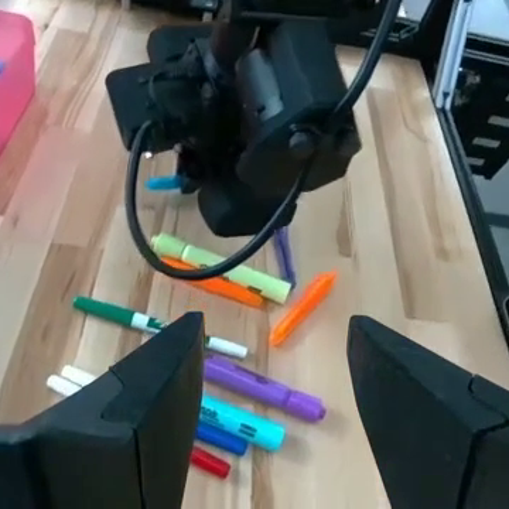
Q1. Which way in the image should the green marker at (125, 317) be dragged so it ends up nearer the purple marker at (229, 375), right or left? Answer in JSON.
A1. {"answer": "right"}

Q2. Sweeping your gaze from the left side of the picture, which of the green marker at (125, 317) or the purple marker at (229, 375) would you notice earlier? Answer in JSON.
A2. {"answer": "the green marker"}

